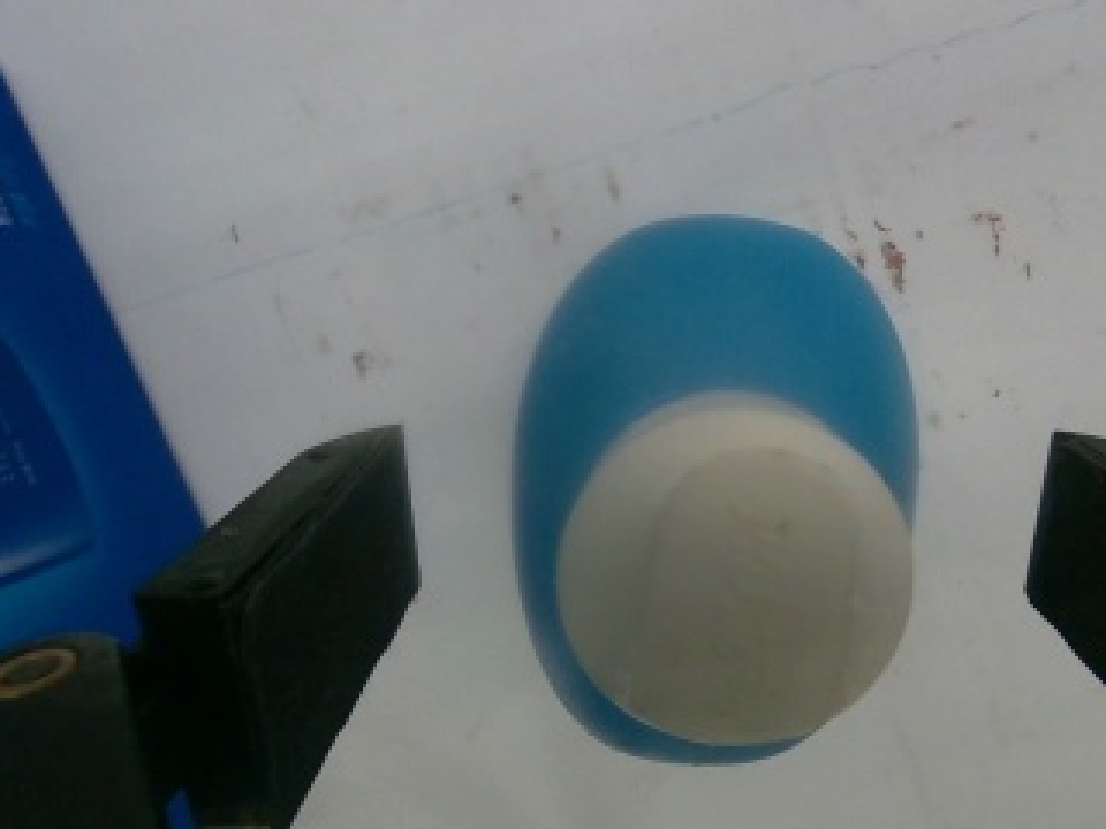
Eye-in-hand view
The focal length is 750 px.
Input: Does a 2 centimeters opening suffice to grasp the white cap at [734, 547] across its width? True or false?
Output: false
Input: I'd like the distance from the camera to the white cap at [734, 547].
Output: 0.062 meters, roughly.
